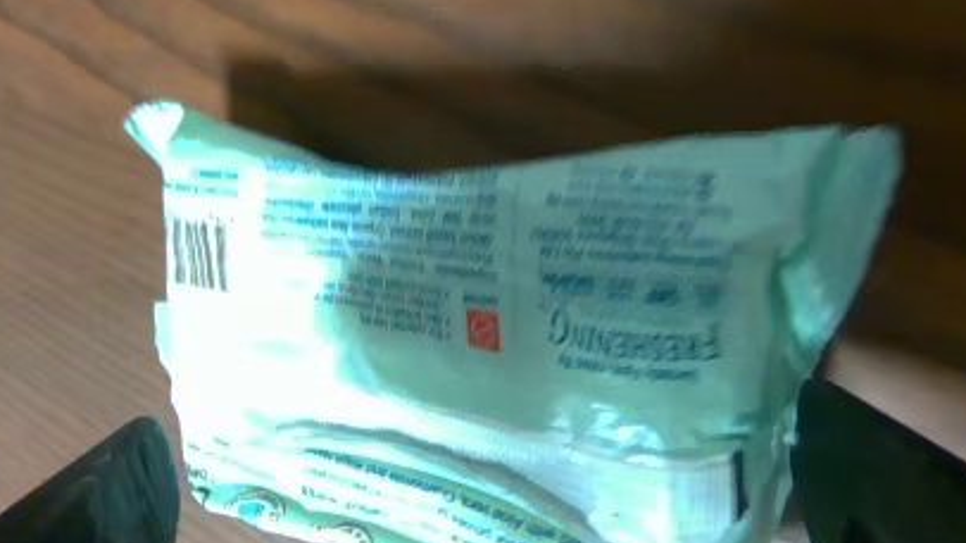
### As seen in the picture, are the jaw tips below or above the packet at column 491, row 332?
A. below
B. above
A

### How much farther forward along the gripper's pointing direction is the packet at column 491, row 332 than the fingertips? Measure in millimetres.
15 millimetres

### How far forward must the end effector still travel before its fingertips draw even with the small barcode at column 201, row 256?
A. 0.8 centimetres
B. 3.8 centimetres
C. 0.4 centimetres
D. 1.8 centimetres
B

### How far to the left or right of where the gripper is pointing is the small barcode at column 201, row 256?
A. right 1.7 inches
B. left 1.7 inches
B

